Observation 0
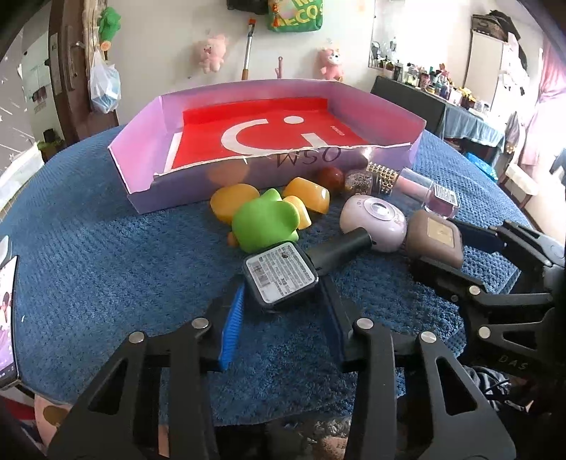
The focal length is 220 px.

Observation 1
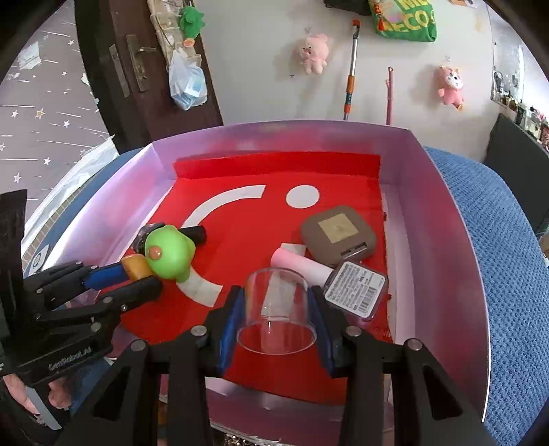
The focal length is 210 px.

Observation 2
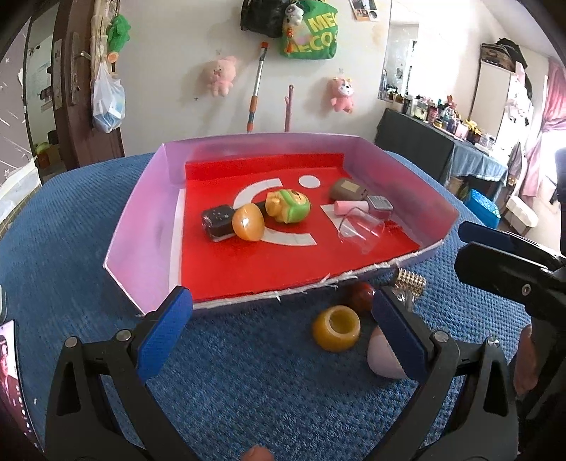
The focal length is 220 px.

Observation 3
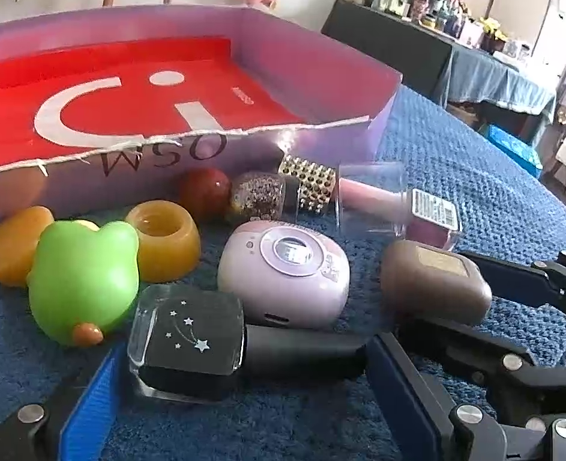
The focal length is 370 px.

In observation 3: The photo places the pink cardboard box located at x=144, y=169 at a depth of 15.5 cm.
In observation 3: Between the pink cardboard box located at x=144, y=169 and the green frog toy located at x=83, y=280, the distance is 7.1 cm.
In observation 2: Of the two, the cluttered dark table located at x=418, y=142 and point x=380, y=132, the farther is point x=380, y=132.
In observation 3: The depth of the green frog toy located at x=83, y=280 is 9.8 cm.
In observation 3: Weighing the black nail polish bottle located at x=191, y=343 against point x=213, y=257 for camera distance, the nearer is the black nail polish bottle located at x=191, y=343.
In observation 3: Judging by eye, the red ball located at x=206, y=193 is 16.5 cm from the camera.
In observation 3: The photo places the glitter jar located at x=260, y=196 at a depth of 16.6 cm.
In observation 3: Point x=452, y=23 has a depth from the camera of 154.0 cm.
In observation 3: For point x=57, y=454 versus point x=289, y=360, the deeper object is point x=289, y=360.
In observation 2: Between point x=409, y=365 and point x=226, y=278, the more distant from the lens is point x=226, y=278.
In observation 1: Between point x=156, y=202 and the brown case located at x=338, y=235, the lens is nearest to the brown case located at x=338, y=235.
